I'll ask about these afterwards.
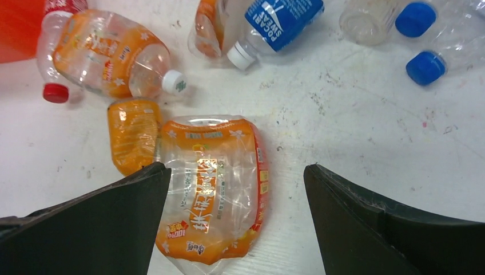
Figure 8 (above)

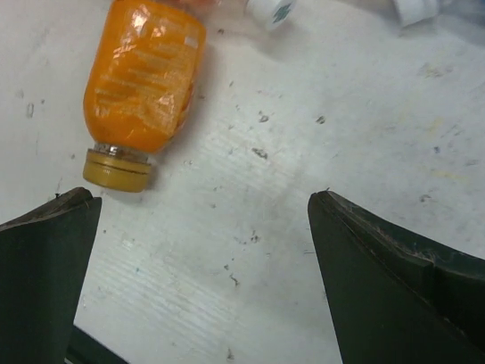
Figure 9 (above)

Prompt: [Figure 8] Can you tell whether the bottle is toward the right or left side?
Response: left

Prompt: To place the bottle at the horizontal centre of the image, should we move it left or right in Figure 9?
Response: right

